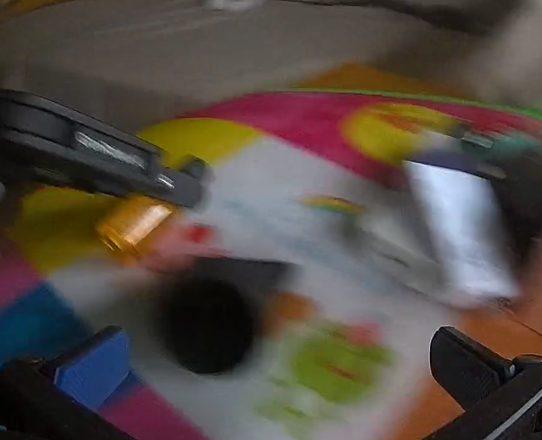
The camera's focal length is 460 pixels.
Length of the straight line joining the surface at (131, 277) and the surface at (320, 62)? roughly 21.9 in
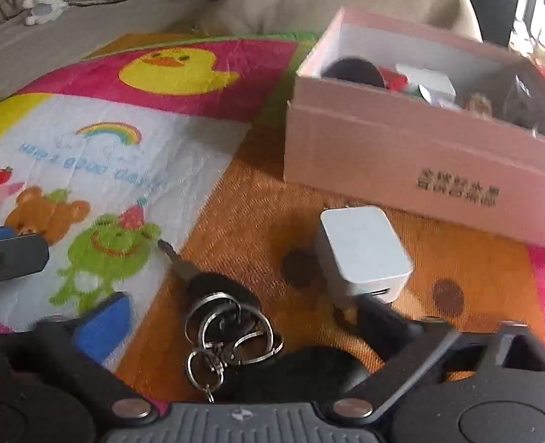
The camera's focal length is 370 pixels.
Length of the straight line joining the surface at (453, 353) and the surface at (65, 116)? roughly 11.9 in
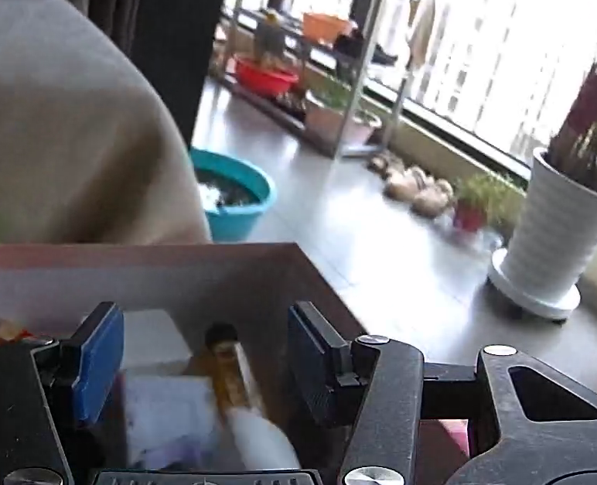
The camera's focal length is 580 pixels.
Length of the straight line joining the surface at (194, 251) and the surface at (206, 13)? roughly 30.2 in
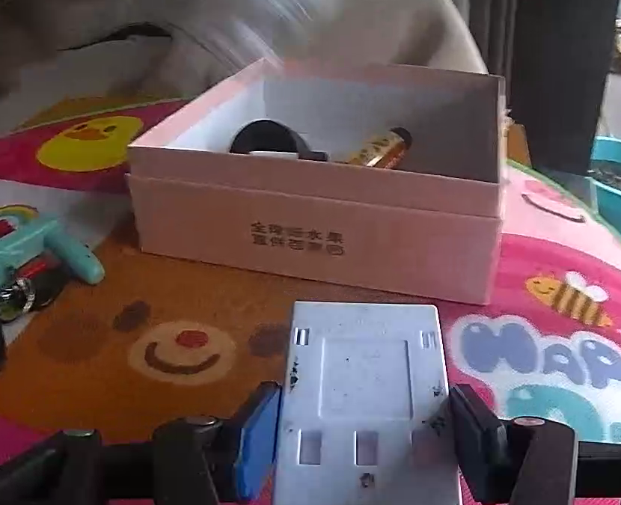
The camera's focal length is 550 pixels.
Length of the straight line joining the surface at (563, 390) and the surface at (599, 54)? roughly 38.5 in
